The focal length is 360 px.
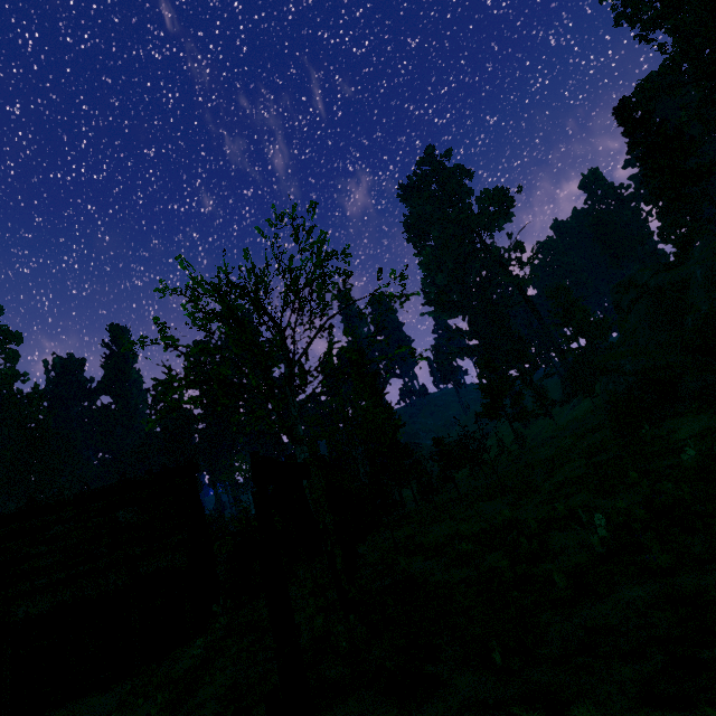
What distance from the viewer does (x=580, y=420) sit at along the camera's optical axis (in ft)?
121

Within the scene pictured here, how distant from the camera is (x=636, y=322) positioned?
102ft

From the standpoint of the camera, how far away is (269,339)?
67.5ft

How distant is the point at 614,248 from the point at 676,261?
1835 inches

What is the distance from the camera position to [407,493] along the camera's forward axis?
66.1 m

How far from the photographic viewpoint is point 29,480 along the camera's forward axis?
185ft

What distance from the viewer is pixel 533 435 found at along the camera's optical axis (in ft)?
192

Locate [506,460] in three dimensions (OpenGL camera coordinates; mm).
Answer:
(22541, -15566, -54438)

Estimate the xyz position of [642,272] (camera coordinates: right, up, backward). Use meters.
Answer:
(27.76, 8.34, -34.91)

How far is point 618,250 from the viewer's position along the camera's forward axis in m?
71.1

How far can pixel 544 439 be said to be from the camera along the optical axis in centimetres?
3769

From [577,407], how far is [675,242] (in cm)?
2252

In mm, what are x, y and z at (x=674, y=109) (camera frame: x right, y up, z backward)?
(67701, 53322, -76688)

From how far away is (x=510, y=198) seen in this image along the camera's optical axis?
65.4m
